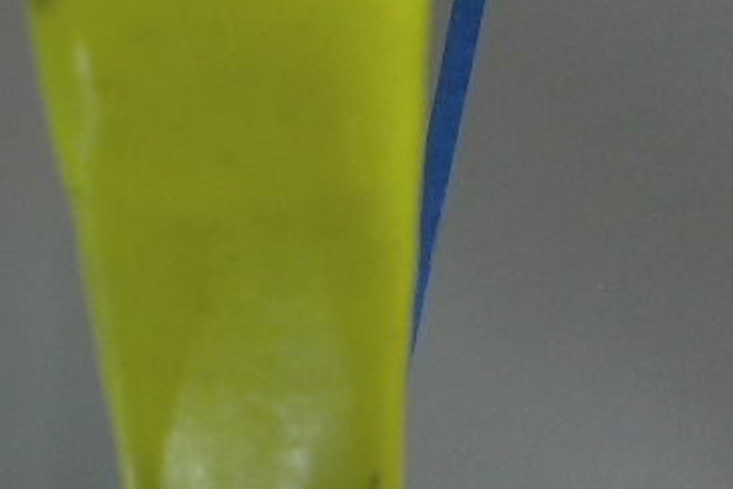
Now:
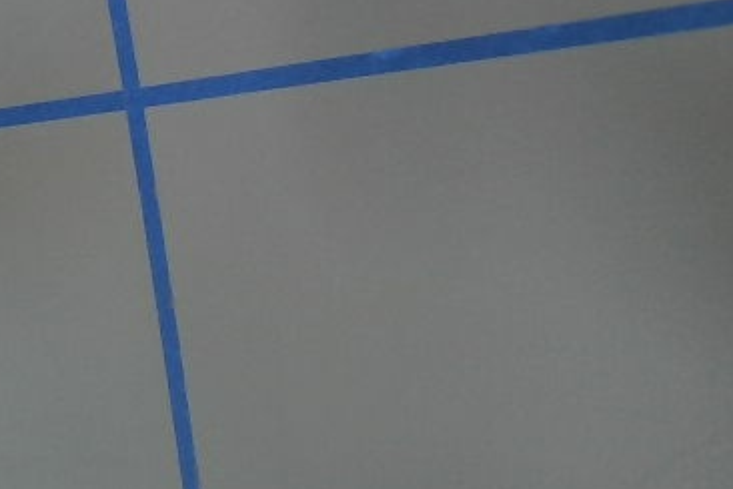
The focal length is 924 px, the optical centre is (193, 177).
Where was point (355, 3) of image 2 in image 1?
out of view
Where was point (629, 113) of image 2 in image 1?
out of view
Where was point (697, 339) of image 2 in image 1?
out of view
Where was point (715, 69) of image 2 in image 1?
out of view
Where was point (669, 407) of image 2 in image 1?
out of view
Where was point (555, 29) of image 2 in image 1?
out of view
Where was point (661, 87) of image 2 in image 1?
out of view
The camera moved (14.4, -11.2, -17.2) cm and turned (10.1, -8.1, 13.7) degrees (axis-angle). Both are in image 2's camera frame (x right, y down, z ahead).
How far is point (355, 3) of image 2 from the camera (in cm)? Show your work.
Match in image 1: out of view, so can't triangulate
Depth ≈ 39.7 cm
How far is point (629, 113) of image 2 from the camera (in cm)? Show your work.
Match in image 1: out of view, so can't triangulate
Depth ≈ 36.1 cm
